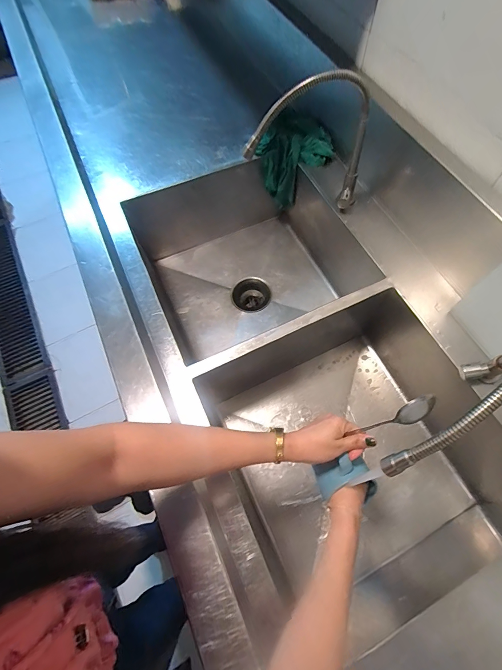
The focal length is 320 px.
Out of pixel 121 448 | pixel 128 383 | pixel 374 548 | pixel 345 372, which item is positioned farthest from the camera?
pixel 345 372

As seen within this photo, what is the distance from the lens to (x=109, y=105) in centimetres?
134.7

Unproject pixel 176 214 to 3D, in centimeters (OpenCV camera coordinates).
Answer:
(-19.2, -31.5, 85.7)

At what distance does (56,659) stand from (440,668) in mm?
466

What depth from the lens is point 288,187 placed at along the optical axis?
33.98 inches

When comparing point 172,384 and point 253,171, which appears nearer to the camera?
point 172,384

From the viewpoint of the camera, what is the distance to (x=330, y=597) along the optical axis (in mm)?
326

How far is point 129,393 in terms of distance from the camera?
0.558 m

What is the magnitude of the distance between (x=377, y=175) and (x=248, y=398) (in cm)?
59.0

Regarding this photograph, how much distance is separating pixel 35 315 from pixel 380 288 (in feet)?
5.678

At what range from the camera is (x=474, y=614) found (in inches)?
16.13

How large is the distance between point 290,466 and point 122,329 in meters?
0.454

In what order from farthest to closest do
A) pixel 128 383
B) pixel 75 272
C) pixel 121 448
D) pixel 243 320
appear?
pixel 75 272
pixel 243 320
pixel 128 383
pixel 121 448

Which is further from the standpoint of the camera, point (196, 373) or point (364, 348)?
point (364, 348)

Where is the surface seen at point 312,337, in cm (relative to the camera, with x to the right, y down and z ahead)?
(14.4, 0.7, 72.7)

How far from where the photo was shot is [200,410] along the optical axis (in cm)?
56.8

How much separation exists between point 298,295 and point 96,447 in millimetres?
677

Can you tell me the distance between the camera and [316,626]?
310 millimetres

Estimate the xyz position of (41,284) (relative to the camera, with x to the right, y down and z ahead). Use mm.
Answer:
(-1089, -262, 1765)

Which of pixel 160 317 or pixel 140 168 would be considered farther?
pixel 140 168

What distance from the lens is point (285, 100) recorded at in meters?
0.514

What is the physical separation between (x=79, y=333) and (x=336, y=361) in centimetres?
126.8

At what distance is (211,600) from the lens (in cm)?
42.3
